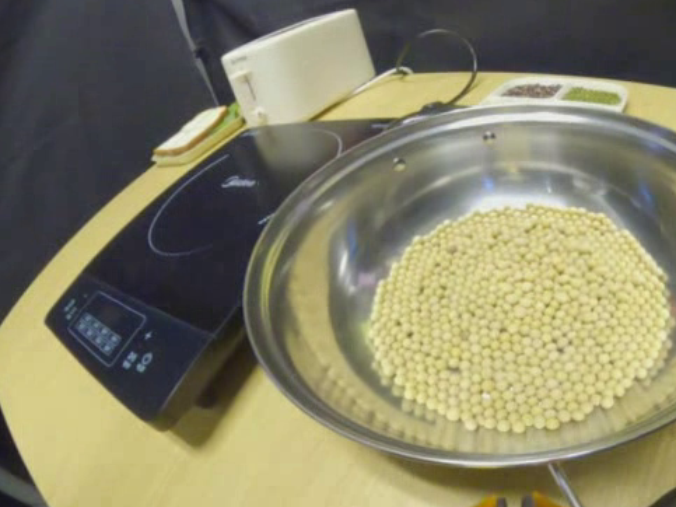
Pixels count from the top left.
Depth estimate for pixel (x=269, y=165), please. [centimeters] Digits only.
42.6

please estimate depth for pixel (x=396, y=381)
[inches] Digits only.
8.6

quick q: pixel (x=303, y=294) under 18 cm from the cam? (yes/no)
No

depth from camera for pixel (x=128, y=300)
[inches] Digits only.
13.1

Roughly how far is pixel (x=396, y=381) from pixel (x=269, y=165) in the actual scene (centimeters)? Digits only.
28.5

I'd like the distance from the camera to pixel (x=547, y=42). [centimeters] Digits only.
60.3

